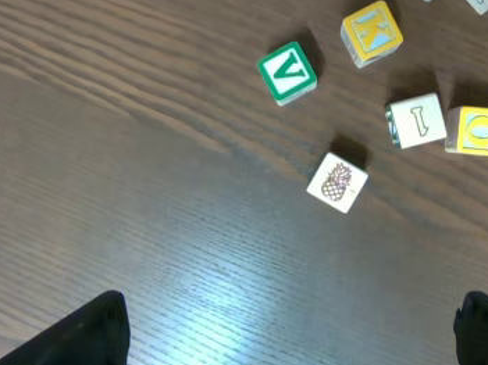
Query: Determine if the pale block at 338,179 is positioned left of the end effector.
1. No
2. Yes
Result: 1. No
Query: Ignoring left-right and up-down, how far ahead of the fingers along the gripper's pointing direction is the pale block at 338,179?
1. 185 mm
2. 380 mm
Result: 1. 185 mm
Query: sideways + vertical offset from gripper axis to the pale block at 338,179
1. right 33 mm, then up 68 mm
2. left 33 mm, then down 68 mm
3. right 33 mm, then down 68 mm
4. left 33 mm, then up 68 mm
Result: 3. right 33 mm, then down 68 mm
